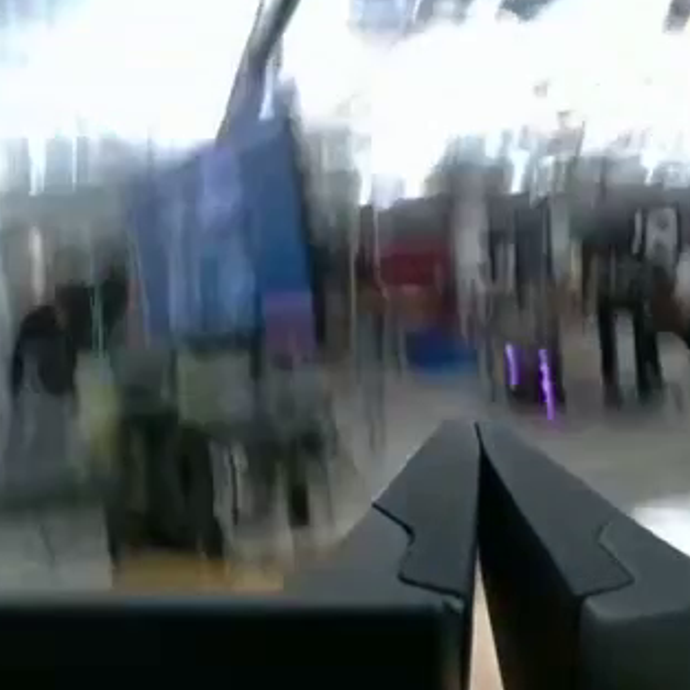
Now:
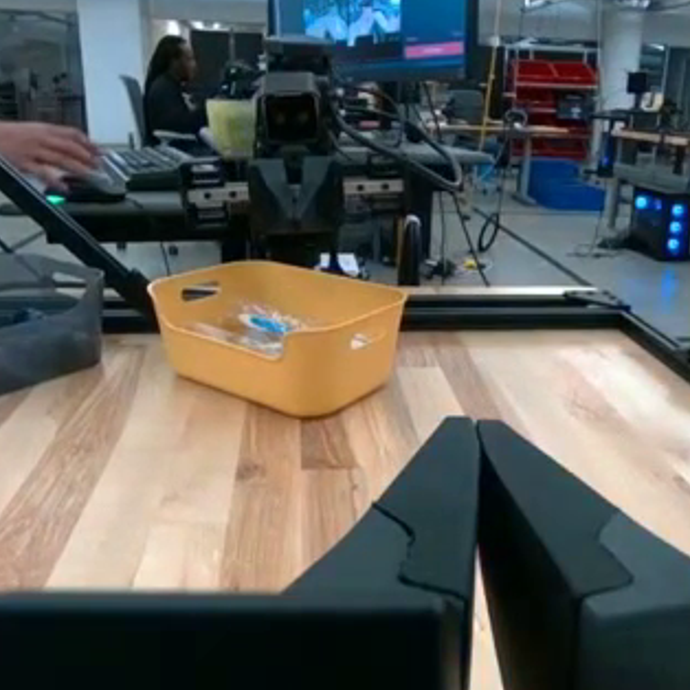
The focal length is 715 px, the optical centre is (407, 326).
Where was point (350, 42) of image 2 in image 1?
[210, 296]
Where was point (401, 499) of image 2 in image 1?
on the gripper
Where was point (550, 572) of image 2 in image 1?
on the gripper
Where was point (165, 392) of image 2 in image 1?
out of view
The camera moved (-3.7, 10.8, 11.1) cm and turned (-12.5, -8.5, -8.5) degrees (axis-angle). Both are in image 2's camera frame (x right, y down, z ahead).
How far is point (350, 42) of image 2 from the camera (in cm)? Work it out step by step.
Same point in image 1: (210, 296)
Lens distortion: small
Corrected for the turn = (210, 296) rotated by (12.5, 8.5, 8.5) degrees = (334, 118)
Disparity in y = 118 - 42 = 76 px
Pixels from centre = 118 - 326 = -208 px
Depth = (focal length * move down - pixels from centre * move ahead) / disparity = (715 * 10.8 - (-208) * 11.1) / 76 = (7722 - (-2308.8)) / 76 = 10030.8 / 76 = 132.0 cm
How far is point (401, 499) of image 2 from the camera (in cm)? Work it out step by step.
Same point in image 1: it moves with the camera, so can't triangulate
Estimated depth ≈ 7.6 cm
